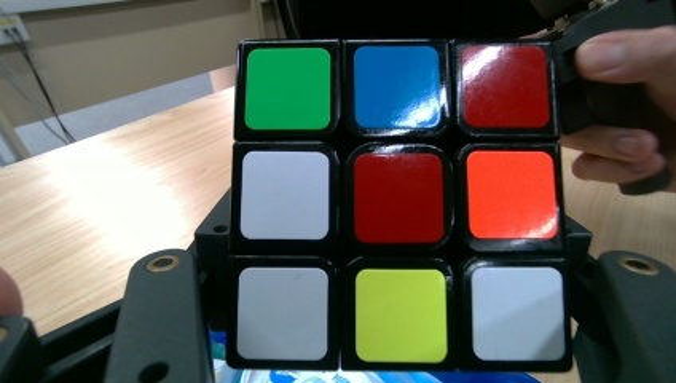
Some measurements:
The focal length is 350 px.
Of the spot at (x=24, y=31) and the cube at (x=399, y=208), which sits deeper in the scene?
spot at (x=24, y=31)
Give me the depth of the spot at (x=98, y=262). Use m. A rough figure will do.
0.26
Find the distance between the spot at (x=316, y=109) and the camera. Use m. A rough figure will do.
0.07
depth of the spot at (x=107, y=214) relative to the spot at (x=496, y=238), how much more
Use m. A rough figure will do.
0.24
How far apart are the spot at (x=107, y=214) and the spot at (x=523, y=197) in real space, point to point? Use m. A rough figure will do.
0.34
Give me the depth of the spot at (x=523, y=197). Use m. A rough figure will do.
0.07
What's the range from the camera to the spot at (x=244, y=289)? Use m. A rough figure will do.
0.07
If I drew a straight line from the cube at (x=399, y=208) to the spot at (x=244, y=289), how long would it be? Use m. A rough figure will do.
0.03
